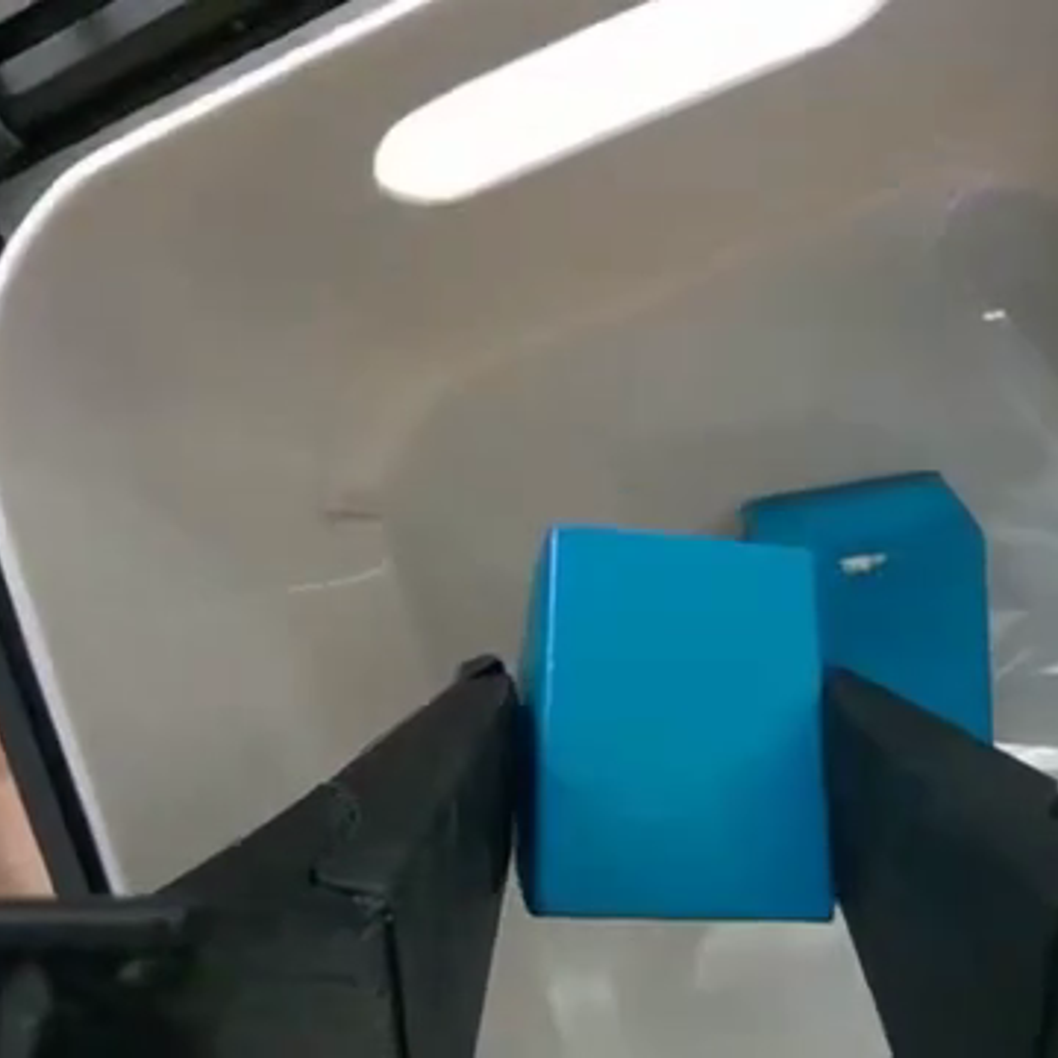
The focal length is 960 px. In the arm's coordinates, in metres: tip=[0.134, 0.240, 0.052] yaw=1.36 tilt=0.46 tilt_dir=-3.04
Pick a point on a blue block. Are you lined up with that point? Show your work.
Blue block: pixel (680, 721)
Going straight down, the gripper lands at: (666, 702)
Error right in the image ~ 0.002 m
Error up in the image ~ -0.001 m
Image right, in the arm's axes = (cos(yaw), sin(yaw)) = (cos(1.36), sin(1.36)) = (0.209, 0.978)
Image up, in the arm's axes = (-sin(yaw), cos(yaw)) = (-0.978, 0.209)
Move = error right * image right + error up * image up = 0.002 * (0.209, 0.978) + (-0.001) * (-0.978, 0.209) = (0.001, 0.002) m
Goal = tip + move = (0.134, 0.240) + (0.001, 0.002) = (0.135, 0.242) m
Distance to move = sqrt(0.001**2 + 0.002**2) = 0.002 m
Lined up (within 0.02 m)? 0.002 < 0.02, so yes
